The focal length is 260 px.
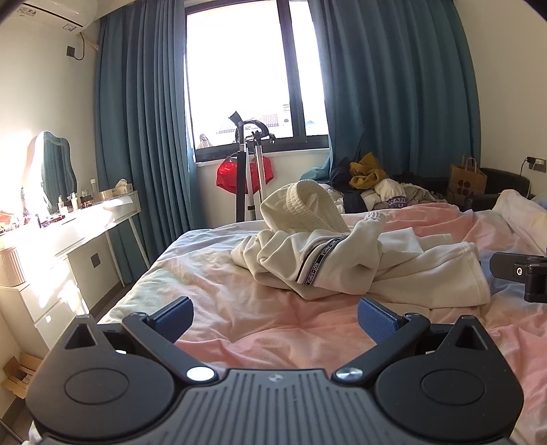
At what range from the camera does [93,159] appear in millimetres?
1725

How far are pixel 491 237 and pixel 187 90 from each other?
7.073 feet

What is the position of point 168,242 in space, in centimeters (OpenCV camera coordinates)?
(-92.7, 1.3, 203.5)

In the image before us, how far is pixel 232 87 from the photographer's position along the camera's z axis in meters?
1.83

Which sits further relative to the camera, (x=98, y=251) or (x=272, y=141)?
(x=98, y=251)

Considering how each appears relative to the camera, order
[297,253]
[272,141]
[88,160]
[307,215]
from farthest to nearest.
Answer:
[88,160] → [272,141] → [307,215] → [297,253]

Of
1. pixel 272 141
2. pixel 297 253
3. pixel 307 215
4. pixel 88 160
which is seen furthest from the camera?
pixel 88 160

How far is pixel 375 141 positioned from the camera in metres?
1.75

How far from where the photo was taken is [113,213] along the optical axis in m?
1.49

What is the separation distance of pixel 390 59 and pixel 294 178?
1.27m

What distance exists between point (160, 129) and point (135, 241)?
3.184ft

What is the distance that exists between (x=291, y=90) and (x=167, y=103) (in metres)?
0.99

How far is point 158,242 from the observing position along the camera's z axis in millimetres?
2027

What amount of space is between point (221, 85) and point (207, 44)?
1.466 ft

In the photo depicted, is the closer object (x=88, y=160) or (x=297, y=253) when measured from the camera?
(x=297, y=253)

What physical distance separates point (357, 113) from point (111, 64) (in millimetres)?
2164

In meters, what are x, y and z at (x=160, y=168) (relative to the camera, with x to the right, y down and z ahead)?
(-0.946, -0.574, 1.852)

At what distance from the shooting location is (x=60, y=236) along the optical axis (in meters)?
0.97

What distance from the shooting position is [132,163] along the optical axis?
1818mm

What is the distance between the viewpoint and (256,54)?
1728 millimetres

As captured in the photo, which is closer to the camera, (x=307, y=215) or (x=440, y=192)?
(x=307, y=215)

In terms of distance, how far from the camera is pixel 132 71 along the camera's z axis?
157.1 cm

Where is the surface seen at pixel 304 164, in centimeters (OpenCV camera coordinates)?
(20.2, -58.2, 189.6)
